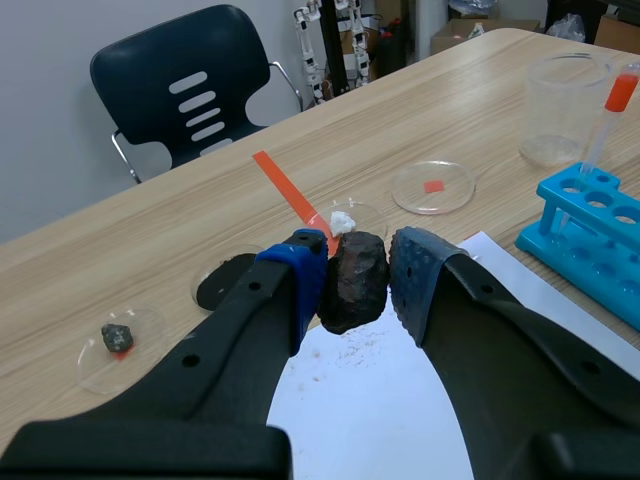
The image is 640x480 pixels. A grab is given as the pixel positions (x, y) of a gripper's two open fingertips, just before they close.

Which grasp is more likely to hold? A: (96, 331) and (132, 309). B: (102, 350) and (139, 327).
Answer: B

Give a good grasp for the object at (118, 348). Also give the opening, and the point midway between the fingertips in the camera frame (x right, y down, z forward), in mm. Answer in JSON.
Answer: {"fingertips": [[100, 348], [141, 338]], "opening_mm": 42, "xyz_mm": [-191, 91, 369]}

